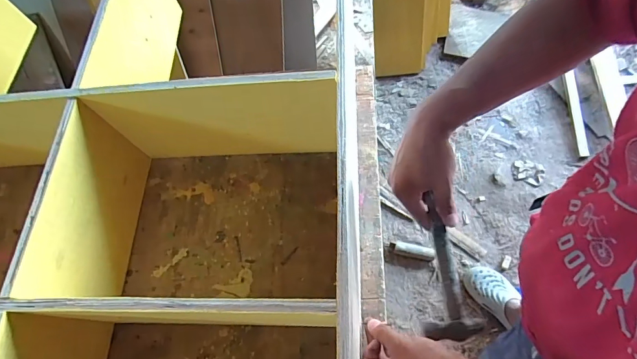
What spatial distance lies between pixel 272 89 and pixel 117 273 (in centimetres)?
38.5

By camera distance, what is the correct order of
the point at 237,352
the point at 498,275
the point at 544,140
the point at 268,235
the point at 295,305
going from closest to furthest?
1. the point at 295,305
2. the point at 237,352
3. the point at 268,235
4. the point at 498,275
5. the point at 544,140

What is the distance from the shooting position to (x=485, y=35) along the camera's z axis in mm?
1742

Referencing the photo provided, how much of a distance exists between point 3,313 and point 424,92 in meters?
1.60

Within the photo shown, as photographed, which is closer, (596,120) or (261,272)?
(261,272)

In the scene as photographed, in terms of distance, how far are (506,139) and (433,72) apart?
0.43 meters

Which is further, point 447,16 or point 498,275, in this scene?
point 447,16

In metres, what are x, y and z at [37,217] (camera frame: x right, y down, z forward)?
(-0.359, 0.048, 0.490)

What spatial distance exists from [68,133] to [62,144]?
0.70 inches

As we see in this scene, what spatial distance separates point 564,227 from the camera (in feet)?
1.20

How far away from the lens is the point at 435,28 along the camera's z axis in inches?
67.06

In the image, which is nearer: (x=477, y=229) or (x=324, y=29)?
(x=477, y=229)

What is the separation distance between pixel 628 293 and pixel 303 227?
17.31 inches

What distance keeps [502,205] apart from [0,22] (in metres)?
1.65

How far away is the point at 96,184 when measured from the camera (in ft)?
1.91

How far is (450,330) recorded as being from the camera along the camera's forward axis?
48.7cm

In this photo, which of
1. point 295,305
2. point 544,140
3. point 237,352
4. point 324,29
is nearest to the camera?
point 295,305

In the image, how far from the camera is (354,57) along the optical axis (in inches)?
70.00

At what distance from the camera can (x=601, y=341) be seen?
0.31m

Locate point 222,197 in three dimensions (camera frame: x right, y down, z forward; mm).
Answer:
(-173, 33, 684)

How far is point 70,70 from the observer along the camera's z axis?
1.64 m

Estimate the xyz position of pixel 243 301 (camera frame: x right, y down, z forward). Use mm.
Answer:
(-78, 127, 396)

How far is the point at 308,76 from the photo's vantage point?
1.635 feet
